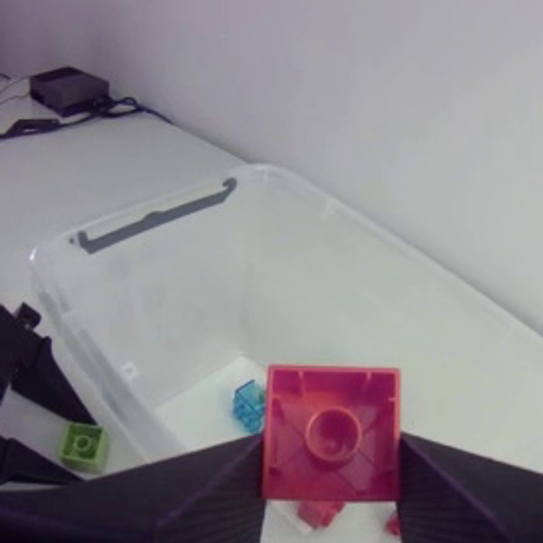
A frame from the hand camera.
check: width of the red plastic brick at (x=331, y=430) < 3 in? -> Yes
